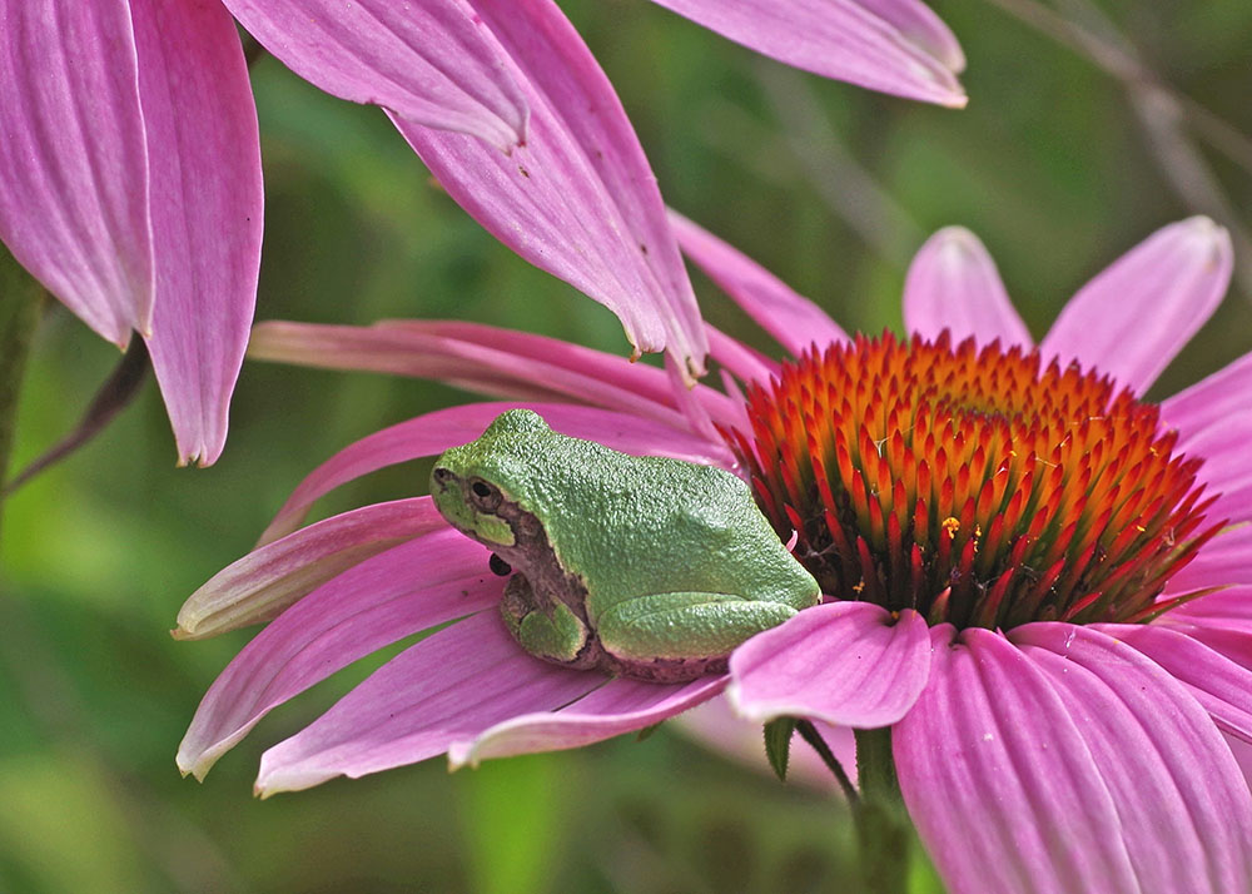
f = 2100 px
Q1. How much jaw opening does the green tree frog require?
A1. about 16 millimetres

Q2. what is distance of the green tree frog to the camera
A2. about 146 millimetres

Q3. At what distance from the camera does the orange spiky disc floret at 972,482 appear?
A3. about 164 millimetres

